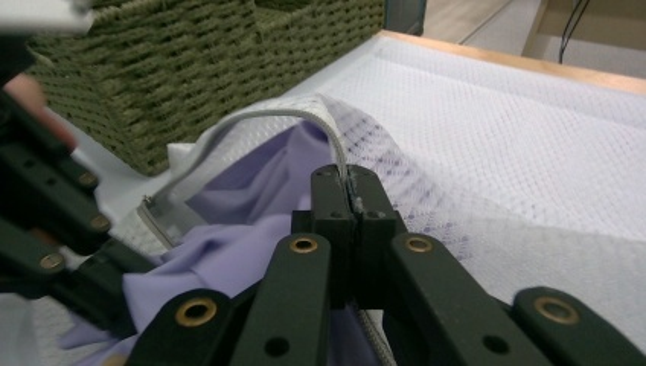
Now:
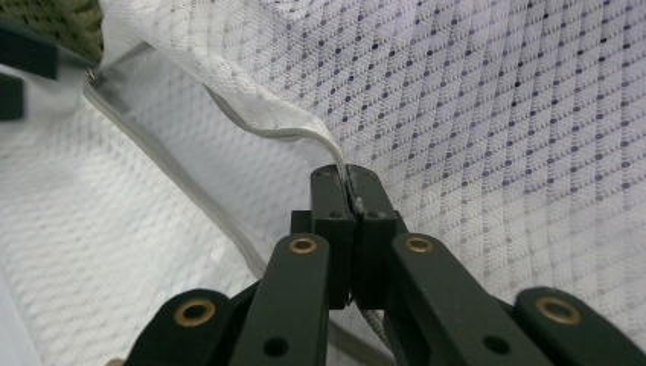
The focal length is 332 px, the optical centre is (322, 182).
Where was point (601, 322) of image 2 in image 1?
on the gripper
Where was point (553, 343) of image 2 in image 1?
on the gripper
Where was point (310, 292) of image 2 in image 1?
on the gripper
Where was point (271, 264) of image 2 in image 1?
on the gripper
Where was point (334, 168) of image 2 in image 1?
on the gripper
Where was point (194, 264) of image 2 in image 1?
out of view
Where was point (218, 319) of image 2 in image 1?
on the gripper
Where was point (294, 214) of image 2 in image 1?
on the gripper
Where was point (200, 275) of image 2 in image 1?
out of view
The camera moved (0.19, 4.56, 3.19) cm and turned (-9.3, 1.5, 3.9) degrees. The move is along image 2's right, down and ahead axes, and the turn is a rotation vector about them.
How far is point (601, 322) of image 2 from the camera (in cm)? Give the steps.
Match in image 1: it moves with the camera, so can't triangulate
Depth ≈ 5.3 cm
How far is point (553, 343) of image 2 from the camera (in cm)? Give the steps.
Match in image 1: it moves with the camera, so can't triangulate
Depth ≈ 5.0 cm
